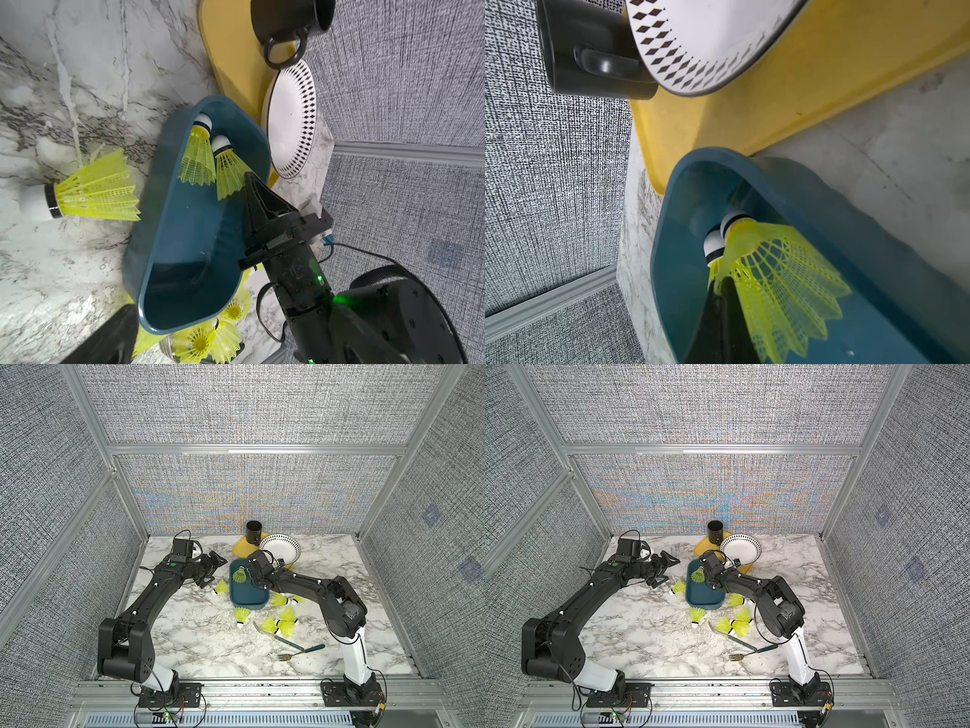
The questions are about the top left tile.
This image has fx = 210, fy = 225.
### I need the offset from my fingertips to the shuttlecock located at (95, 192) along my own left/right, up/down and forward/back axes. (in centimetres) Answer in a sentence.
That's 10.6 centimetres to the left, 1.3 centimetres up and 8.7 centimetres forward.

